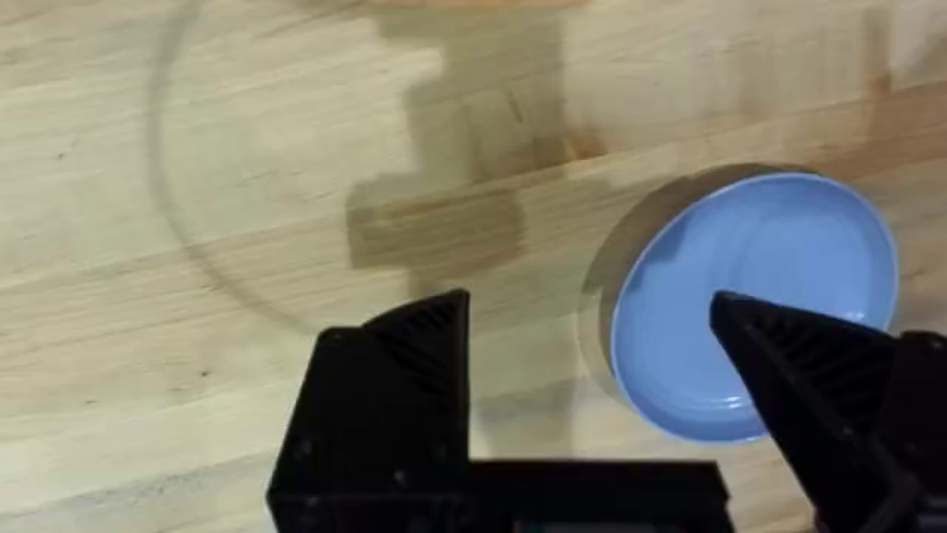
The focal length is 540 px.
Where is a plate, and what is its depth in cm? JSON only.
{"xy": [755, 282], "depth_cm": 33.5}
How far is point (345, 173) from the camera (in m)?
0.298
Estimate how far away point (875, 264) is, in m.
0.323
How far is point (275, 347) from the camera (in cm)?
32.3
